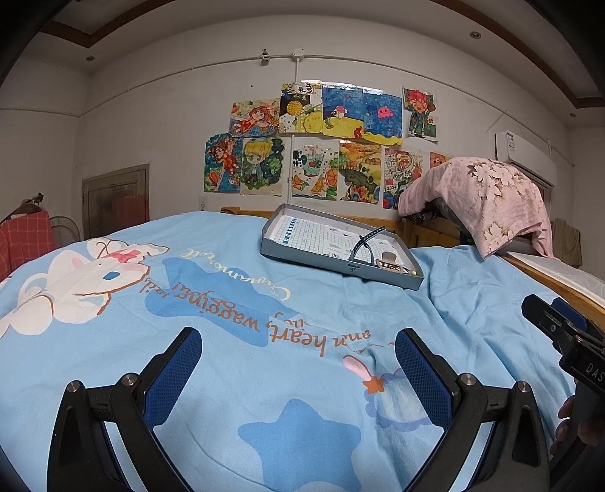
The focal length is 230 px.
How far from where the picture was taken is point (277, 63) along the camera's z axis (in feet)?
3.479

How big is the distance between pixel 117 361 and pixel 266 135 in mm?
1358

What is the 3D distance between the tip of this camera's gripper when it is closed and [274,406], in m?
0.088

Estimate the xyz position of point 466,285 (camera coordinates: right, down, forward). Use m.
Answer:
(0.354, 0.046, 0.401)

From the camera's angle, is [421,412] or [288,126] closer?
[421,412]

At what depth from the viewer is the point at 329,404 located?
168 mm

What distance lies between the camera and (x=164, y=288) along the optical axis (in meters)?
0.258

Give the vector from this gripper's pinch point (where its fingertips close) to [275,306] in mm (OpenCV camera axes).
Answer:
(-32, 25, 191)

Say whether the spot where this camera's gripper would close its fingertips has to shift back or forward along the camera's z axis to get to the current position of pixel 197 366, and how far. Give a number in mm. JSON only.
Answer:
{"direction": "forward", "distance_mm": 50}

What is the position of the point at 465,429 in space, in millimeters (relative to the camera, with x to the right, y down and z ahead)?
(46, 46, 39)

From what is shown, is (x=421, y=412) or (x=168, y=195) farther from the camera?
(x=168, y=195)

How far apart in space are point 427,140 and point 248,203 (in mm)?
1190

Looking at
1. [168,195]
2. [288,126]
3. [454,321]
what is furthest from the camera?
[168,195]

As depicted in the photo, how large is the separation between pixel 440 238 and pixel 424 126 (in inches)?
31.08

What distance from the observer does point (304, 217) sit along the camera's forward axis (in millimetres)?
657

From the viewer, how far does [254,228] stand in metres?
0.516

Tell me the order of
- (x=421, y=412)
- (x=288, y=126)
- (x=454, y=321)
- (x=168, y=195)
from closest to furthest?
(x=421, y=412) < (x=454, y=321) < (x=288, y=126) < (x=168, y=195)

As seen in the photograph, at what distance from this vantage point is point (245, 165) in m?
1.269

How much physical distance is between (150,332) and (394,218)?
1.377 meters

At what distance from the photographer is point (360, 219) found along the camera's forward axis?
4.161 feet

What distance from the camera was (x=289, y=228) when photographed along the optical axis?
56.2cm

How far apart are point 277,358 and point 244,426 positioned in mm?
87

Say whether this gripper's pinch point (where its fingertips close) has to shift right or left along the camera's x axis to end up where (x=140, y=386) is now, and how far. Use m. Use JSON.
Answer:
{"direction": "left", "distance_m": 0.054}

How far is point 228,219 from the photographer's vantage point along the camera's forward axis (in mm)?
547

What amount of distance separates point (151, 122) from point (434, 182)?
1.793 meters

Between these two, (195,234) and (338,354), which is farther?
(195,234)

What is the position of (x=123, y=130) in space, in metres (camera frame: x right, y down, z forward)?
(-1.374, -1.041, 1.197)
